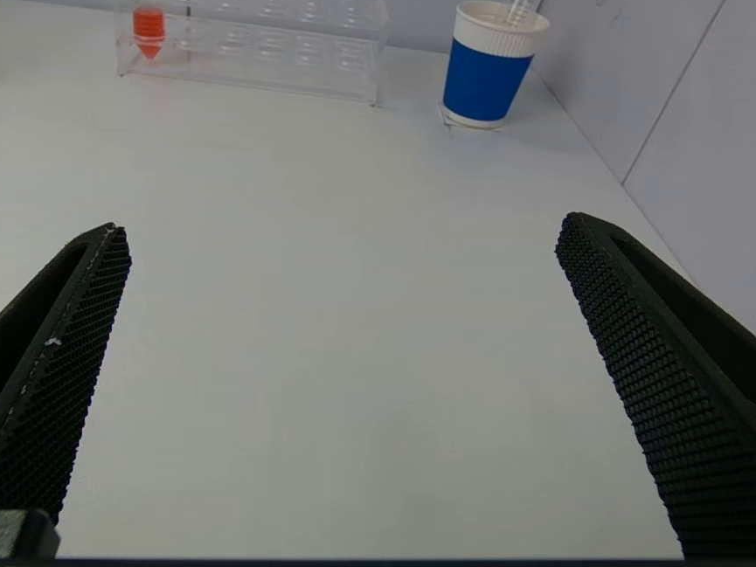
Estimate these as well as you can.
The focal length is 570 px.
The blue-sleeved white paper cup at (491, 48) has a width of 63 millimetres.
